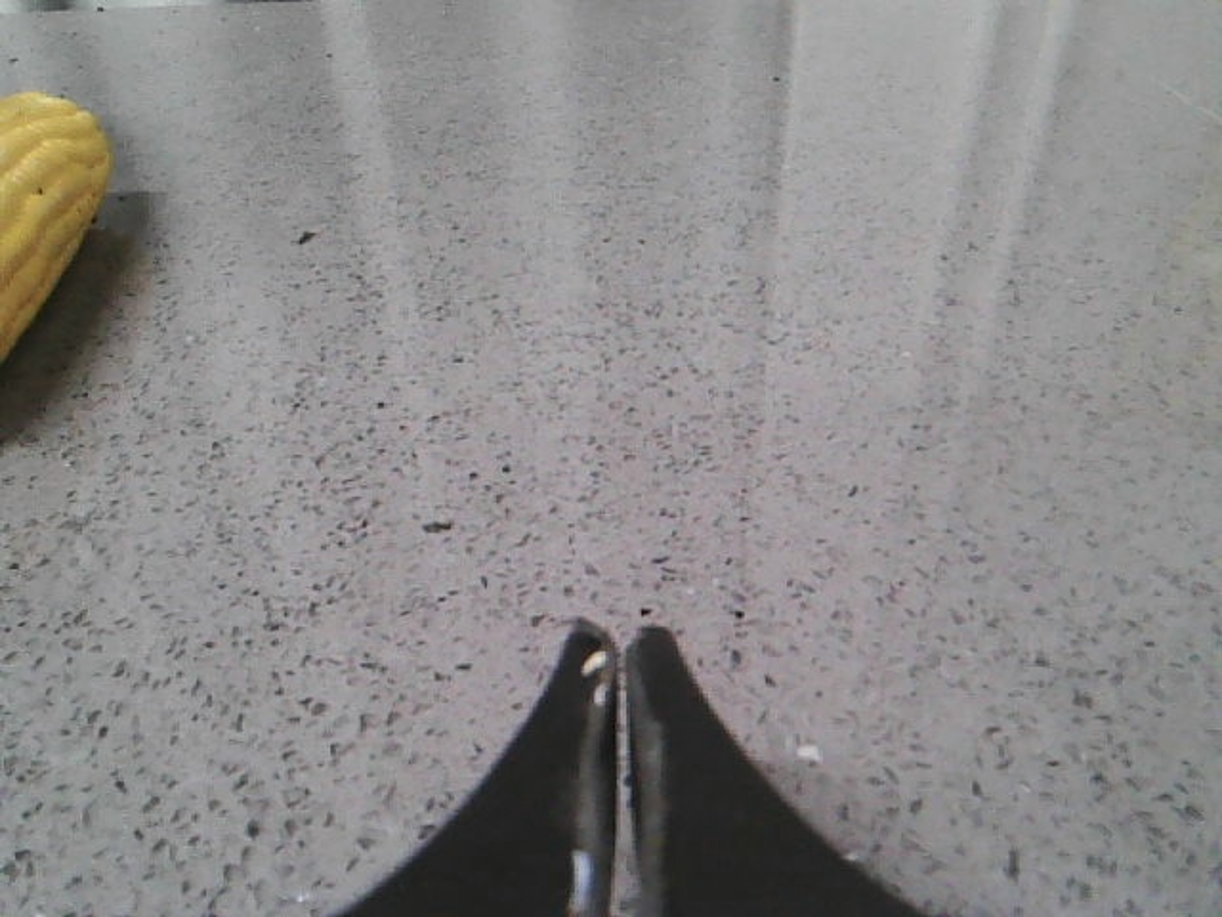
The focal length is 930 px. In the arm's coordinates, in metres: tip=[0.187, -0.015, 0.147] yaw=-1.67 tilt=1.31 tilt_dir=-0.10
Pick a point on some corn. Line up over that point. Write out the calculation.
Corn: pixel (52, 144)
Going straight down, the gripper lands at: (628, 862)
Gap right in the picture ≈ -0.165 m
Gap up in the picture ≈ 0.208 m
Picture right, in the arm's axes = (cos(yaw), sin(yaw)) = (cos(-1.67), sin(-1.67)) = (-0.099, -0.995)
Picture up, in the arm's axes = (-sin(yaw), cos(yaw)) = (0.995, -0.099)
Move = gap right × picture right + gap up × picture up = -0.165 × (-0.099, -0.995) + 0.208 × (0.995, -0.099) = (0.223, 0.144) m
New position = tip + move = (0.187, -0.015) + (0.223, 0.144) = (0.410, 0.129) m
Length of the move = √(0.223² + 0.144²) = 0.265 m
Lined up before the move (within 0.02 m)? 0.265 ≥ 0.02, so no
